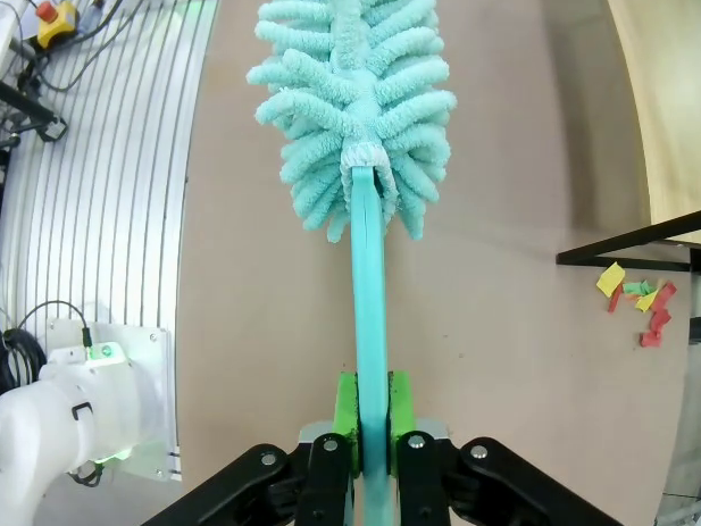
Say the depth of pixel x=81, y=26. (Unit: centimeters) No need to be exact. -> 59
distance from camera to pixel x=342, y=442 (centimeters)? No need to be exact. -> 10
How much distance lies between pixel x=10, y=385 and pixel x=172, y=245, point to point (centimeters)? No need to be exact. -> 43
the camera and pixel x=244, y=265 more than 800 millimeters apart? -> No
